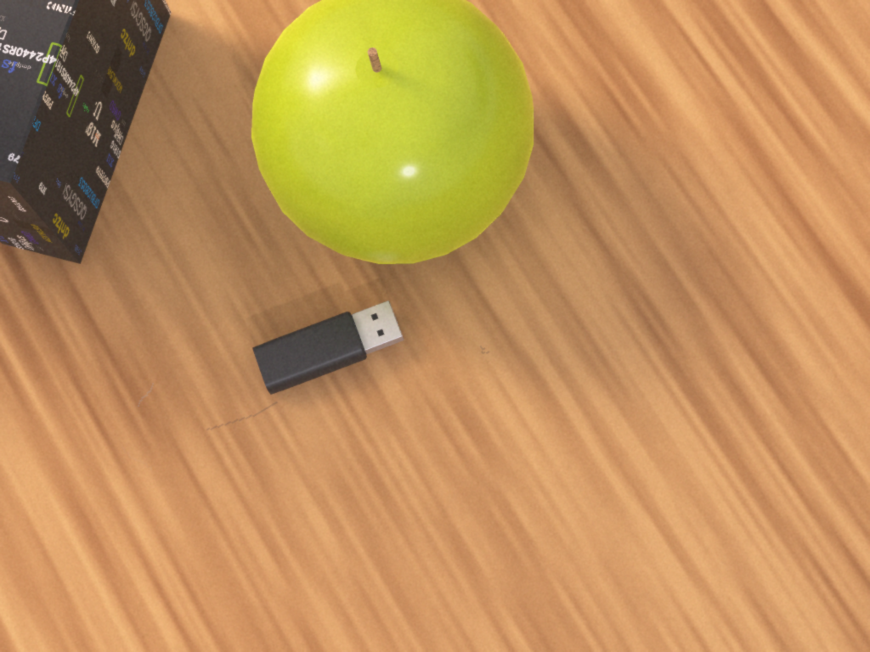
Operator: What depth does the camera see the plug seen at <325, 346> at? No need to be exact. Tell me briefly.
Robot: Depth: 54 centimeters.
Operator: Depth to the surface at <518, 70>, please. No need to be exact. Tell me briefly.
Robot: About 51 centimeters from the camera.
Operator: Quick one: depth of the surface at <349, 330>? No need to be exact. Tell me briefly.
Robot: Close to 54 centimeters.
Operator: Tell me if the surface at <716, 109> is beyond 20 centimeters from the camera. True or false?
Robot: True
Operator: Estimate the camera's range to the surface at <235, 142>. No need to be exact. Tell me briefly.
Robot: Roughly 57 centimeters.
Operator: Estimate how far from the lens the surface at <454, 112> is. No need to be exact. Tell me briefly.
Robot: I'd estimate 49 centimeters.
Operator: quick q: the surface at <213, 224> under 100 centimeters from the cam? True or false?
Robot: True
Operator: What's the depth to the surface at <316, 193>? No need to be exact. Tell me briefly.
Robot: Looks like 50 centimeters.
